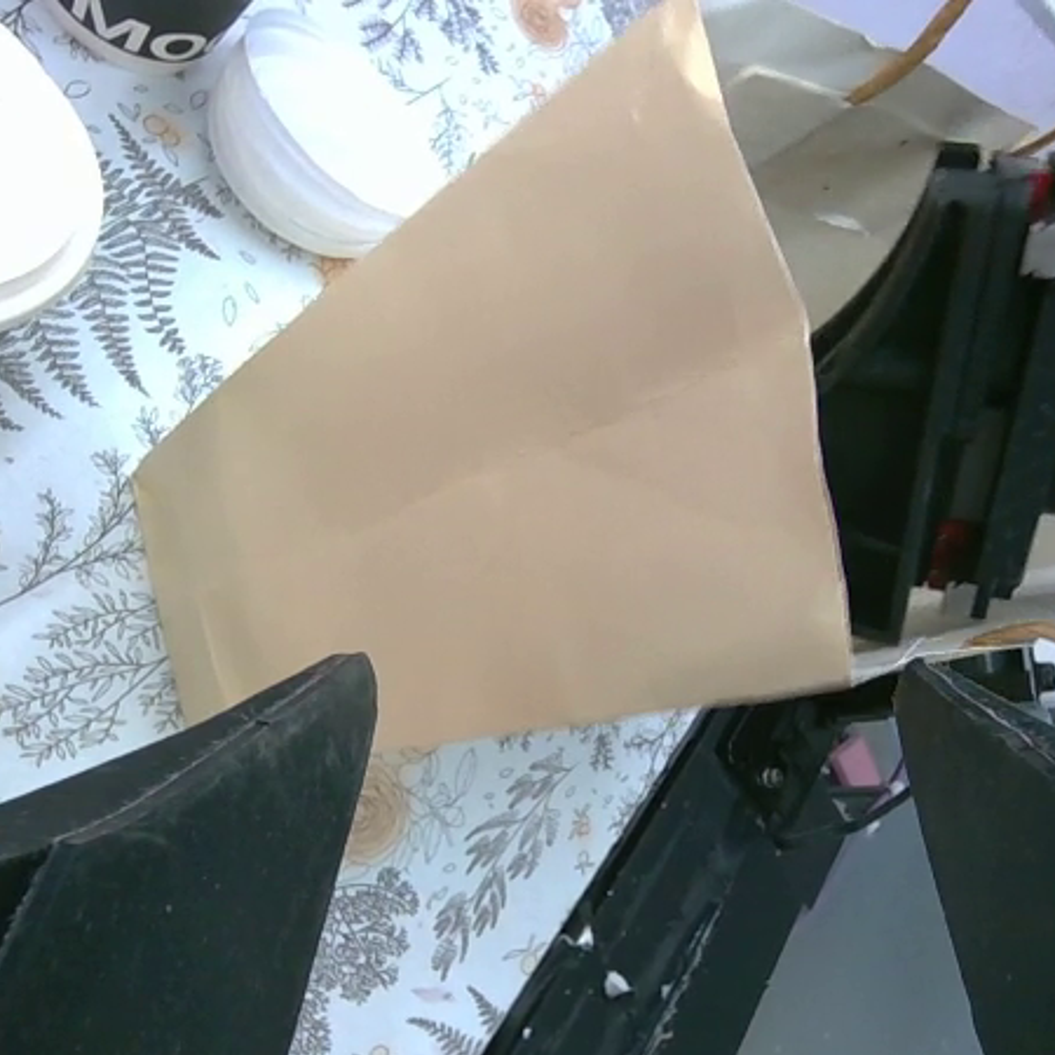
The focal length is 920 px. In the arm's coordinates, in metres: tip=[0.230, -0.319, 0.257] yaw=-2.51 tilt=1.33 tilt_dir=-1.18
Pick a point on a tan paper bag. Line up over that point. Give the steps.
Tan paper bag: pixel (514, 470)
Going straight down, the gripper lands at: (158, 796)
Error right in the image: about -0.005 m, ignoring height (the point only appears right of the landing spot because of the viewpoint)
Error up in the image: about 0.047 m
Image right, in the arm's axes = (cos(yaw), sin(yaw)) = (cos(-2.51), sin(-2.51)) = (-0.807, -0.590)
Image up, in the arm's axes = (-sin(yaw), cos(yaw)) = (0.590, -0.807)
Move = error right * image right + error up * image up = -0.005 * (-0.807, -0.590) + 0.047 * (0.590, -0.807) = (0.032, -0.035) m
New position = tip + move = (0.230, -0.319) + (0.032, -0.035) = (0.262, -0.354) m
Length of the move = sqrt(0.032^2 + (-0.035)^2) = 0.047 m
Already lined up (within 0.02 m)? 0.047 >= 0.02, so no
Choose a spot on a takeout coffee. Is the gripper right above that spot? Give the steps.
Takeout coffee: pixel (144, 48)
Going straight down, the gripper lands at: (158, 796)
Error right in the image: about -0.064 m
Error up in the image: about 0.265 m
Image right, in the arm's axes = (cos(yaw), sin(yaw)) = (cos(-2.51), sin(-2.51)) = (-0.807, -0.590)
Image up, in the arm's axes = (-sin(yaw), cos(yaw)) = (0.590, -0.807)
Move = error right * image right + error up * image up = -0.064 * (-0.807, -0.590) + 0.265 * (0.590, -0.807) = (0.208, -0.176) m
New position = tip + move = (0.230, -0.319) + (0.208, -0.176) = (0.438, -0.495) m
Length of the move = sqrt(0.208^2 + (-0.176)^2) = 0.272 m
Lined up (within 0.02 m)? 0.272 >= 0.02, so no
